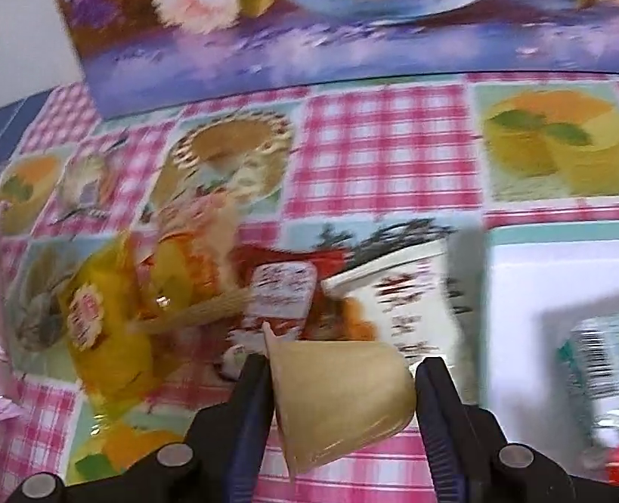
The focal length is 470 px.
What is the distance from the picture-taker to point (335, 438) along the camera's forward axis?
0.360 feet

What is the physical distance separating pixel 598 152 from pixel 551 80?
82 mm

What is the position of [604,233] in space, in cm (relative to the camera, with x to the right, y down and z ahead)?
(15.1, -0.9, 20.4)

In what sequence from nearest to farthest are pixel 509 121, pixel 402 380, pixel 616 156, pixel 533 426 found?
1. pixel 402 380
2. pixel 533 426
3. pixel 616 156
4. pixel 509 121

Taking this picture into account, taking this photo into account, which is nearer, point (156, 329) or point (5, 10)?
point (156, 329)

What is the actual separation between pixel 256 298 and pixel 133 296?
7.6 cm

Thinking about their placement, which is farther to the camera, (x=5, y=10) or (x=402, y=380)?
(x=5, y=10)

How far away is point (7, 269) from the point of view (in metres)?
0.36

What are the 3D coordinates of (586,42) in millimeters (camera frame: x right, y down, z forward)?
(209, -160, 282)

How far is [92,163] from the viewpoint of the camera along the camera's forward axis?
0.36 m

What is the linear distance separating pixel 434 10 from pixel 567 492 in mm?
330

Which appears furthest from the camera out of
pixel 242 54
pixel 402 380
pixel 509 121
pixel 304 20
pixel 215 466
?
pixel 242 54

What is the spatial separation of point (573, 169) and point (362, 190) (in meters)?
0.14

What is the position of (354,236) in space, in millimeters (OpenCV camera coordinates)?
(27, -9, 273)

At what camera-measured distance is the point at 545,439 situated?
7.02 inches

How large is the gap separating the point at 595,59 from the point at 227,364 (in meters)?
0.34

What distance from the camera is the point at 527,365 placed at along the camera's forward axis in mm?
200

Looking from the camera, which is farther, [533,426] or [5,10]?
[5,10]

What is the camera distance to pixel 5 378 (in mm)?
138

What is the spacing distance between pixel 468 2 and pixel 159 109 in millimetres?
294

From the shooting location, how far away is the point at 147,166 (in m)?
0.37

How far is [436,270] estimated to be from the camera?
229 millimetres

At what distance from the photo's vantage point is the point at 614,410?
150mm
